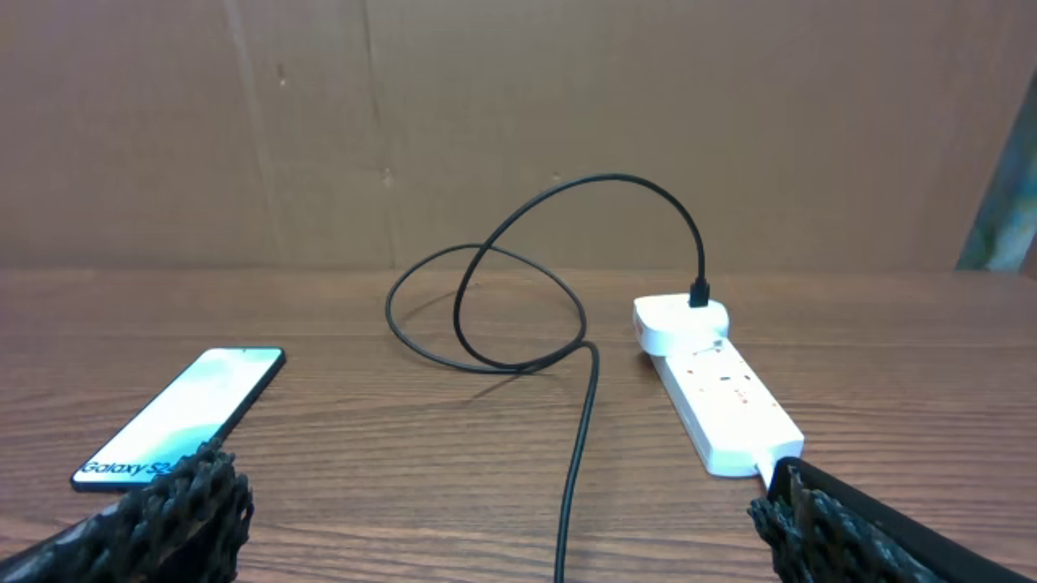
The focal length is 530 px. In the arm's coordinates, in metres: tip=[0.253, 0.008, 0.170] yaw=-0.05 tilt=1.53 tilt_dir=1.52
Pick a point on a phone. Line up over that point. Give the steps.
Phone: pixel (196, 410)
Going straight down, the gripper lands: below the picture
Offset right in the picture ≈ -0.241 m
Offset up in the picture ≈ 0.236 m
Picture right, in the arm's axes = (cos(yaw), sin(yaw)) = (cos(-0.05), sin(-0.05)) = (0.999, -0.050)
Picture up, in the arm's axes = (-sin(yaw), cos(yaw)) = (0.050, 0.999)
Move = offset right × picture right + offset up × picture up = -0.241 × (0.999, -0.050) + 0.236 × (0.050, 0.999) = (-0.229, 0.248) m
Goal = tip + move = (0.253, 0.008) + (-0.229, 0.248) = (0.024, 0.256) m
Length of the move = √((-0.229)² + 0.248²) = 0.338 m
Lined up already (within 0.02 m)? 0.338 ≥ 0.02, so no
